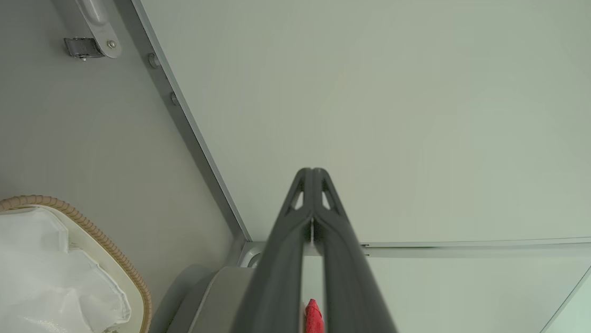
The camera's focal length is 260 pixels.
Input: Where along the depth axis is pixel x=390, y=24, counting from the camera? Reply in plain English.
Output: I'd estimate 46.8 cm.
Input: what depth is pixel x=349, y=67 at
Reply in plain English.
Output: Its depth is about 53.2 cm.
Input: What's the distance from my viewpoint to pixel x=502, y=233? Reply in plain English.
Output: 71.2 cm.
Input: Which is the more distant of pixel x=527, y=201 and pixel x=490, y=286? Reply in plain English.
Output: The more distant is pixel x=490, y=286.
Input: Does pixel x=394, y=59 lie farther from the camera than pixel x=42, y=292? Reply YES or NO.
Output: YES
